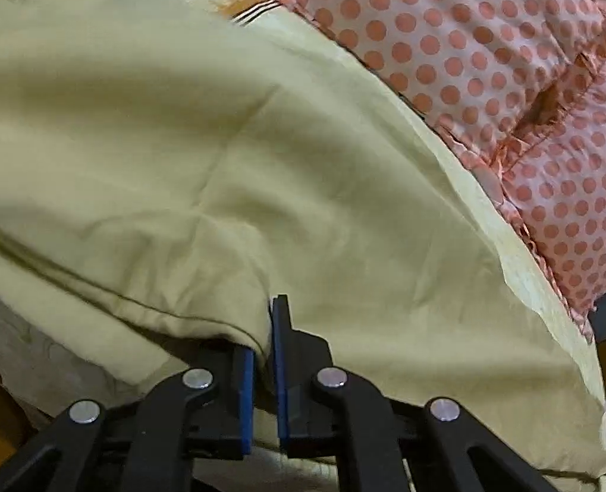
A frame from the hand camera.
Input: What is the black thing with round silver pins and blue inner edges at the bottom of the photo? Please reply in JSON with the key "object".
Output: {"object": "robot gripper"}
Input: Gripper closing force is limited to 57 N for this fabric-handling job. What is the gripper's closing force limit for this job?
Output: 57 N
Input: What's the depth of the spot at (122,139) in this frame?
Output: 13.0 centimetres
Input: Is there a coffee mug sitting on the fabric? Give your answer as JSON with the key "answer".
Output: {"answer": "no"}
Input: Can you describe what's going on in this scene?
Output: A black gripper with blue-lined jaws is at the edge of a large piece of yellowish-tan fabric, which looks pinched or bunched up between the jaws. The cloth is spread out with some soft wrinkles. Puffy pink fabric with darker polka dots and ruffled edges lies in the upper right.
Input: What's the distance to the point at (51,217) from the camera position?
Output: 9.3 centimetres
